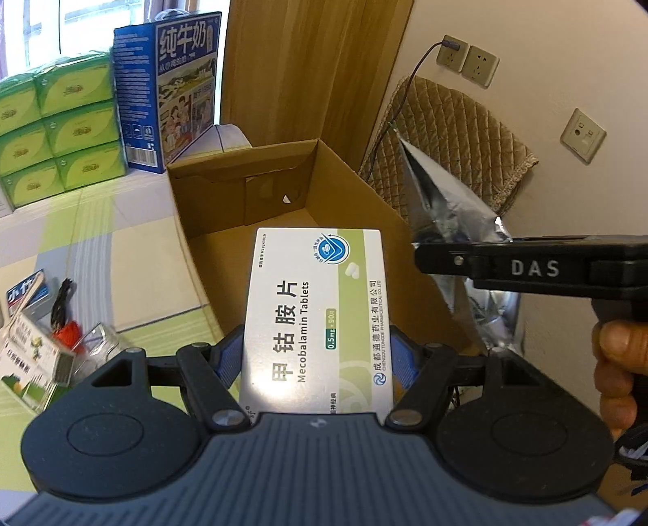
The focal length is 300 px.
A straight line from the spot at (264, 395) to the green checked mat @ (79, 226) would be 455 mm long.
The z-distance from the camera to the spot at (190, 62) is 420 mm.
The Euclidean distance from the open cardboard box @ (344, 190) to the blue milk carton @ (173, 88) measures 347 mm.
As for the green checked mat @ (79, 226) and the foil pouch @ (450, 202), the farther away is the green checked mat.
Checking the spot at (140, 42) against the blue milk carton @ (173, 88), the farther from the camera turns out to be the blue milk carton @ (173, 88).
